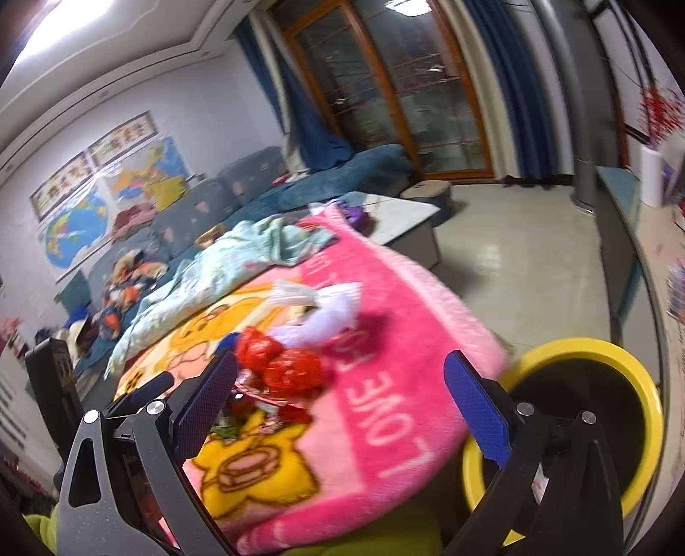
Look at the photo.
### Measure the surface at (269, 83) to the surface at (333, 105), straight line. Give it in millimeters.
776 mm or so.

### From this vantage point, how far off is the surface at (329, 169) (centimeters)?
227.9 cm, roughly.

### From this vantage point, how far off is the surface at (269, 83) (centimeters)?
It's about 220.6 cm away.

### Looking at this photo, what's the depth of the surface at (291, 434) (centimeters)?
The surface at (291, 434) sits about 26.4 cm away.

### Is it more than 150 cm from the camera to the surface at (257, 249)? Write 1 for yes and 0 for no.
0

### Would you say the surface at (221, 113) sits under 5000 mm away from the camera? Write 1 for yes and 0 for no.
1

